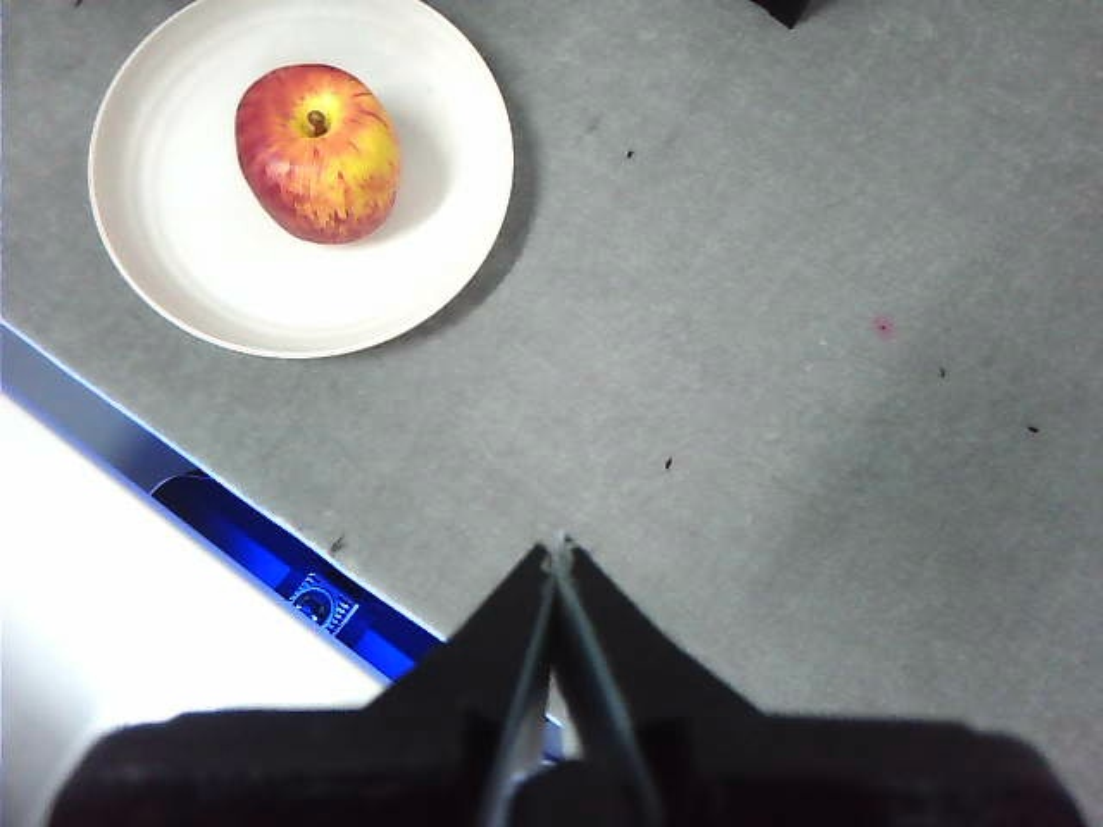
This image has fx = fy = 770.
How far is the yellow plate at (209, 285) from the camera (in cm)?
36.0
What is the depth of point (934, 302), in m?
0.401
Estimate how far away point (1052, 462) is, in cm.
38.8
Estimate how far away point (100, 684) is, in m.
0.344
